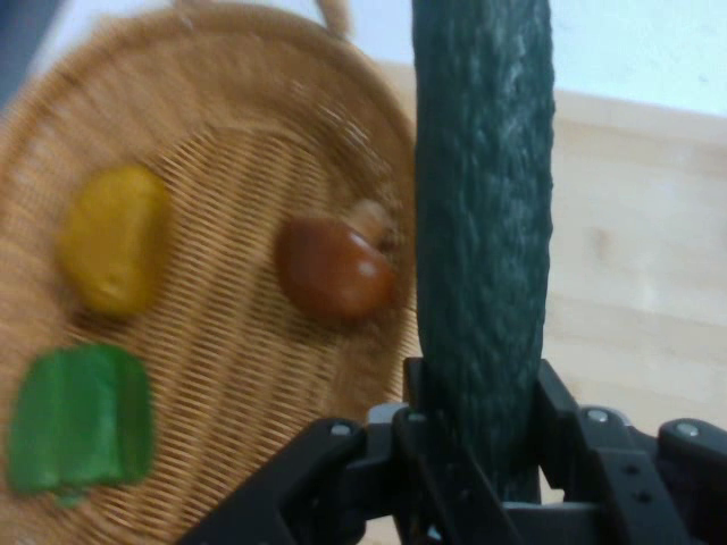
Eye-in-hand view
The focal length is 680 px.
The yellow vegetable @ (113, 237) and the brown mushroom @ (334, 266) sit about 0.13 metres from each other.
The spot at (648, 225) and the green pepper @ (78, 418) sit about 0.35 metres from each other.
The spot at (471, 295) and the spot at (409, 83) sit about 0.35 metres from each other.
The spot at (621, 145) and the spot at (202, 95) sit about 0.27 metres from each other.
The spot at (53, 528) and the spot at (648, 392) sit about 0.36 metres from each other.
